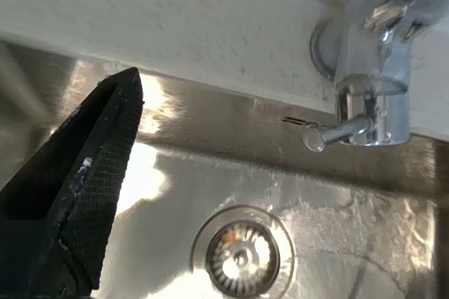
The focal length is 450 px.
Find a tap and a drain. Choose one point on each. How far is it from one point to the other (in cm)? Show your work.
Tap: at (361, 41), depth ≈ 30.4 cm
Drain: at (242, 250), depth ≈ 54.3 cm
Difference in the image plane ≈ 24.3 cm
Depth difference = 54.3 - 30.4 = 23.9 cm
Distance = √(difference in the image plane² + depth difference²) = √(24.3² + 23.9²) = 34.1 cm
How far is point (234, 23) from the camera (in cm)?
37.0
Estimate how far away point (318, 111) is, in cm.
37.6
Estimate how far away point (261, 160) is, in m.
0.54
